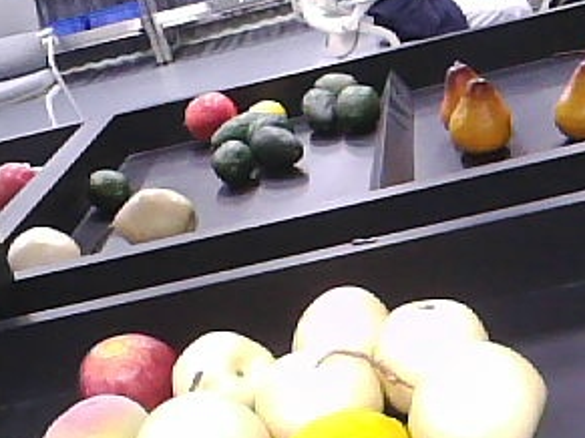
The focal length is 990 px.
- distant one of point (455, 91), point (577, 410): point (455, 91)
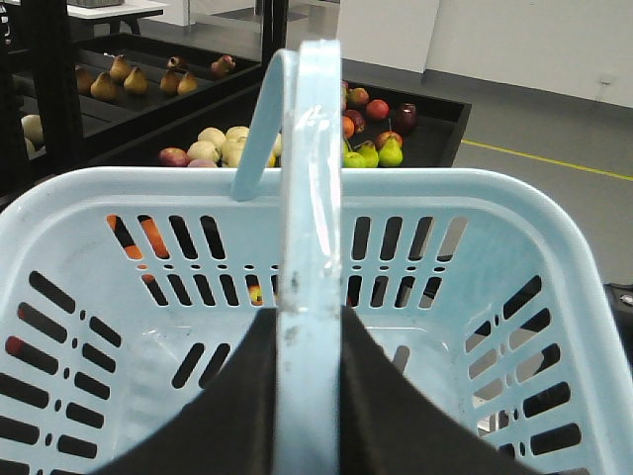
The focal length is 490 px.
- distant one of point (74, 89), point (84, 317): point (74, 89)
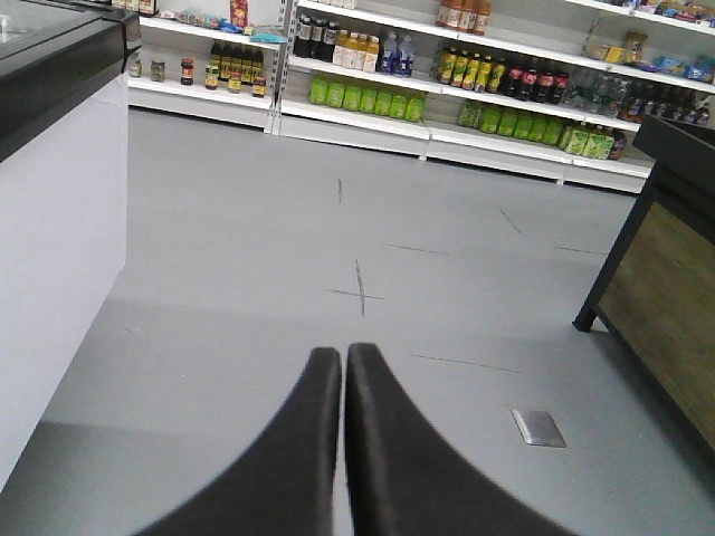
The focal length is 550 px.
- distant one of point (302, 318), point (514, 240): point (514, 240)
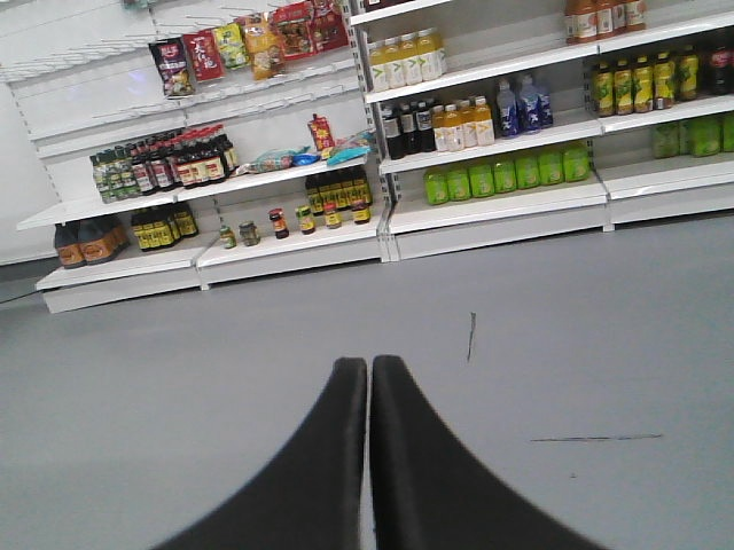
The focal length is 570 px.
- distant one of point (649, 438), point (544, 359): point (544, 359)
